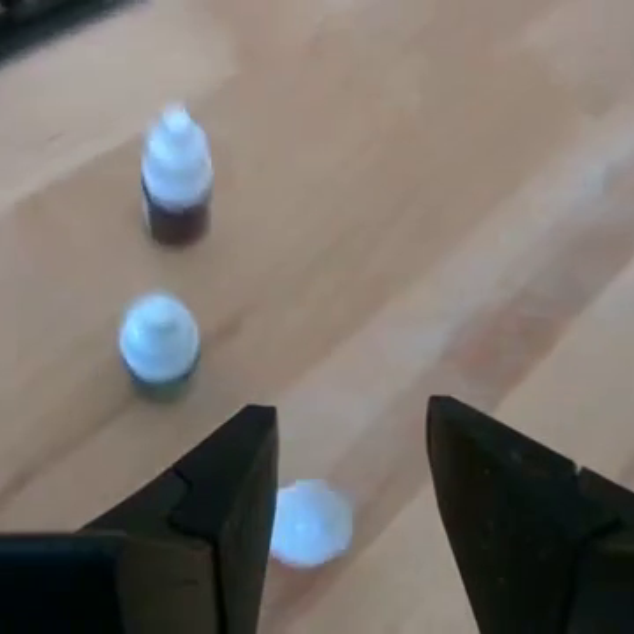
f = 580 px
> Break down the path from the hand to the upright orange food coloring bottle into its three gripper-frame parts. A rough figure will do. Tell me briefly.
Travel 1 centimeter left, 5 centimeters down and 2 centimeters forward.
